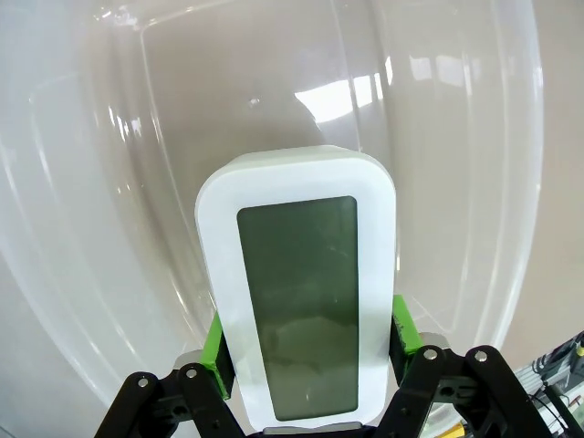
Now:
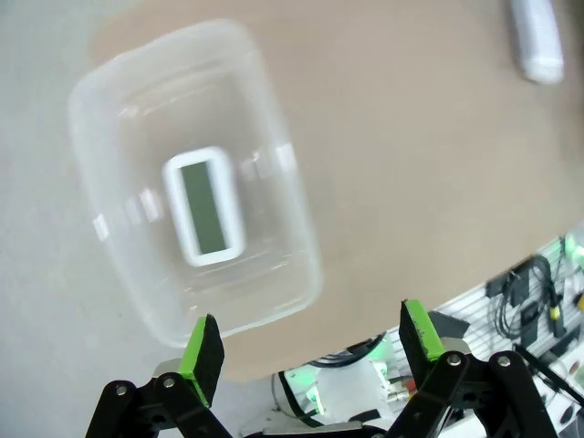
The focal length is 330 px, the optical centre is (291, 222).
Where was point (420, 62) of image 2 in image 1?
out of view
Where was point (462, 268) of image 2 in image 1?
[557, 331]
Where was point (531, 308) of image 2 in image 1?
[565, 346]
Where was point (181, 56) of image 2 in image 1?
out of view
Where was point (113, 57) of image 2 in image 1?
out of view
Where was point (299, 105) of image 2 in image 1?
[485, 79]
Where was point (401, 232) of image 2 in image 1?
[530, 293]
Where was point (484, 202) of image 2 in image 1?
out of view
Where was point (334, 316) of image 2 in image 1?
hidden
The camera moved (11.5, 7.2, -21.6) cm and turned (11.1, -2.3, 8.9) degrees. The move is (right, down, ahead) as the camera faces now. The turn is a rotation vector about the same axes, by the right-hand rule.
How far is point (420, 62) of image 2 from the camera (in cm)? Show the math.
Match in image 1: out of view, so can't triangulate
Depth ~ 41.2 cm
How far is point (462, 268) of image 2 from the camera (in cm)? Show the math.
Match in image 1: (557, 331)
Lens distortion: too large to triangulate
Depth ~ 50.2 cm
